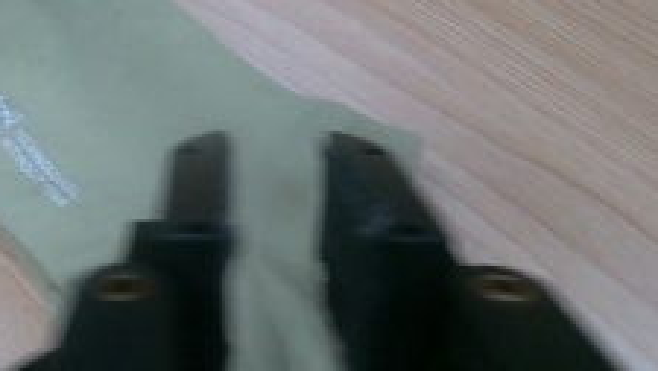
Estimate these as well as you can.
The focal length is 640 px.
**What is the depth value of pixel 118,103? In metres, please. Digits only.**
0.169

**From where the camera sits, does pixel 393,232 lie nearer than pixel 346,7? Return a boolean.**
True

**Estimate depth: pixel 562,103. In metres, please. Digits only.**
0.189

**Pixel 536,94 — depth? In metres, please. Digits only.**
0.189

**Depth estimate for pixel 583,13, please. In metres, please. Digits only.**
0.200

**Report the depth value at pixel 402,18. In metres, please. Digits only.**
0.193

